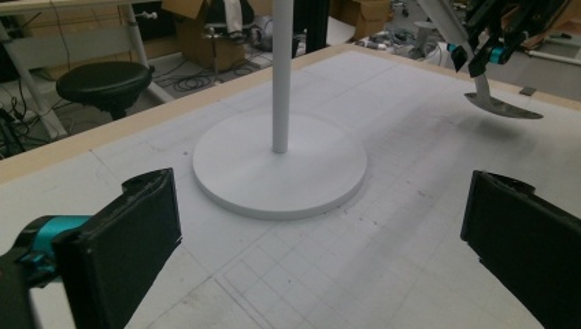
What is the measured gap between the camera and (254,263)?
251 millimetres

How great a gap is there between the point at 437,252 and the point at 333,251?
0.305 ft

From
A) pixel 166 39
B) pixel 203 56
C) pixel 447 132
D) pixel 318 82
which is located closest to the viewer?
pixel 447 132

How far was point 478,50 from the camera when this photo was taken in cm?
30.8

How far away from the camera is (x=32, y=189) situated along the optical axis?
31.7 centimetres

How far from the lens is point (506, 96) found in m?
0.54

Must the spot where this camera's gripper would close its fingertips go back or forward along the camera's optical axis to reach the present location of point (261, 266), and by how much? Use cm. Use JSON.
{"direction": "forward", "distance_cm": 13.6}

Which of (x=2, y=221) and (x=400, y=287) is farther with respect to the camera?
(x=2, y=221)

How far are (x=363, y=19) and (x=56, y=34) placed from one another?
2.19m

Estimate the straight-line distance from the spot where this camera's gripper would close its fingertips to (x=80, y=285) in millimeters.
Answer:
78

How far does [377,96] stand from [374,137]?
0.465 ft

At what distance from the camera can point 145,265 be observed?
0.07 metres

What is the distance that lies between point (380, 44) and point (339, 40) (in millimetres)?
416

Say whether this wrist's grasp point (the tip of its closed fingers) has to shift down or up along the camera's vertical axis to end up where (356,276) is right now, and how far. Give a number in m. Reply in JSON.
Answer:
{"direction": "down", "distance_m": 0.084}

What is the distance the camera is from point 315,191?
0.31 m

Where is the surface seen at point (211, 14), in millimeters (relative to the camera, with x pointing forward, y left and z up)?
(1978, 527, 1004)

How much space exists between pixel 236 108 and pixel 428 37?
6.996 feet

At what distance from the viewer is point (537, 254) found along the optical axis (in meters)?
0.07

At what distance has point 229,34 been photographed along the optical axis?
205.7 cm

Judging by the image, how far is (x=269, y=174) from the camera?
1.076 ft

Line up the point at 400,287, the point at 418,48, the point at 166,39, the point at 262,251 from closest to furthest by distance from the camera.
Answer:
the point at 400,287
the point at 262,251
the point at 418,48
the point at 166,39

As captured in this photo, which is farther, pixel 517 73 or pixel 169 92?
pixel 517 73

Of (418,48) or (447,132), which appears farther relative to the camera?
(418,48)

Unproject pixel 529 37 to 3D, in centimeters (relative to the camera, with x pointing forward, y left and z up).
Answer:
(30.0, -24.3, 12.9)

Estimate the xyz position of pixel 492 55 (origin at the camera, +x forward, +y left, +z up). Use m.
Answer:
(0.301, -0.206, 0.111)

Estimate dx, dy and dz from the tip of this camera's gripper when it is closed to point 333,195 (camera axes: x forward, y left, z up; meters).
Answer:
(0.191, -0.034, -0.024)

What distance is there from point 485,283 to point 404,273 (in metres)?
0.07
